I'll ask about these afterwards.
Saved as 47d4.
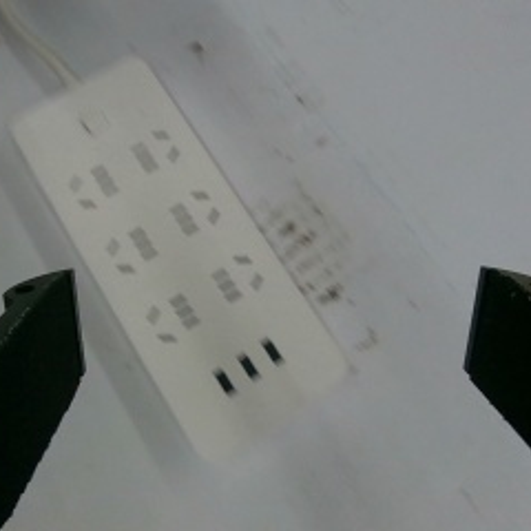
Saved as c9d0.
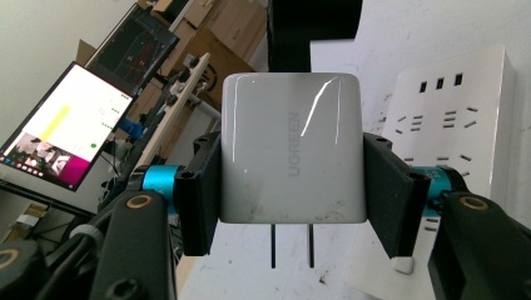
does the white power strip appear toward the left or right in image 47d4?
Left.
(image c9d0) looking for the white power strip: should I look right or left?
Right.
